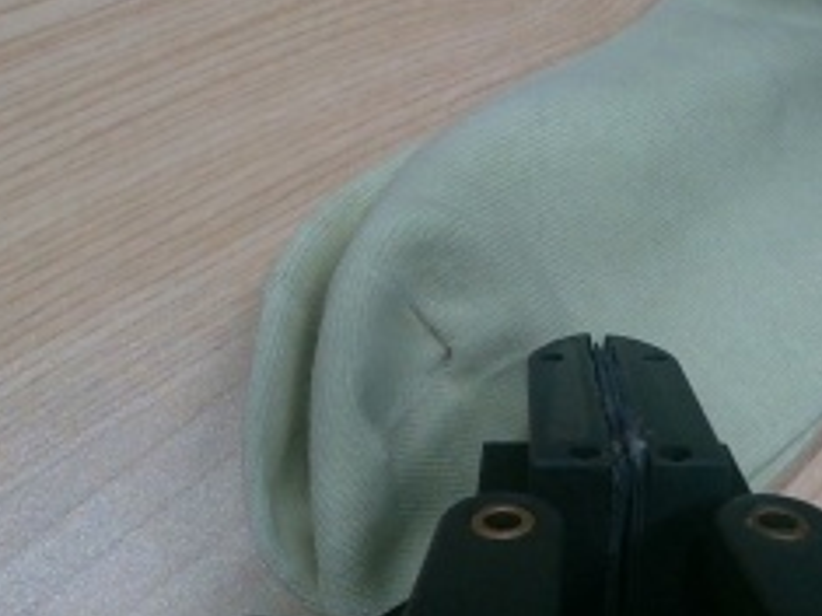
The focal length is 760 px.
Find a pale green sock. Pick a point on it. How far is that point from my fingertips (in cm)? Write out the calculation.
Where the fingertips would meet: at (593, 422), depth ≈ 11.2 cm
Pale green sock: at (722, 194), depth ≈ 13.1 cm
Ahead = object depth - fingertip depth = 13.1 - 11.2 = 1.9 cm
Right of the fingertips ≈ 2.4 cm
Down from the fingertips ≈ -3.8 cm
Distance = √(ahead² + right² + down²) = √(1.9² + 2.4² + (-3.8)²) = 4.9 cm
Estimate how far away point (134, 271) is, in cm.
11.8
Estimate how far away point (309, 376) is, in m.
0.113
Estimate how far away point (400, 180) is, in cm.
10.8
